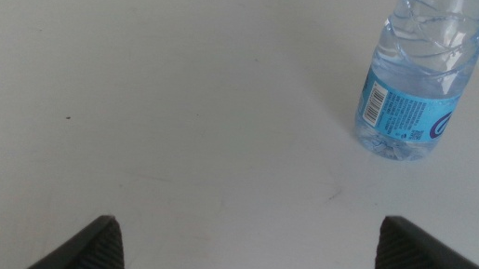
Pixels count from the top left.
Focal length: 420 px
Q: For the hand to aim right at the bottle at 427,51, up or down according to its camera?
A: up
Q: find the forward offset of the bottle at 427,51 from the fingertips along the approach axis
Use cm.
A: around 16.4 centimeters
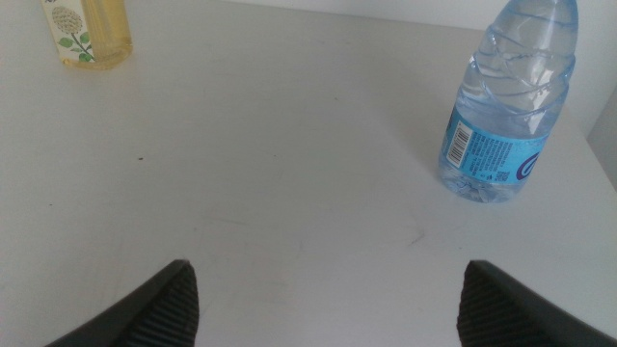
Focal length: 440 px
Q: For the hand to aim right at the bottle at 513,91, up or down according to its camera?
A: up
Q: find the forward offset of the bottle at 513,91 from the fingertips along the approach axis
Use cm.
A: around 16.4 centimeters
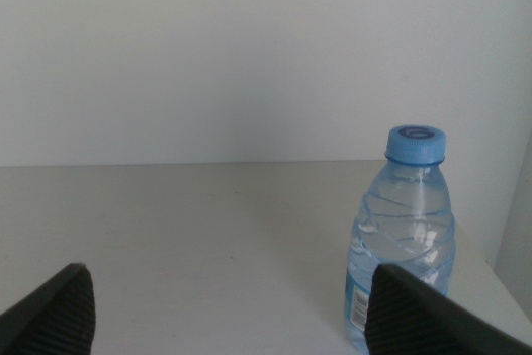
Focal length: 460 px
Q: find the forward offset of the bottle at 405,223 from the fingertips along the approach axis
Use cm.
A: around 14.2 centimeters
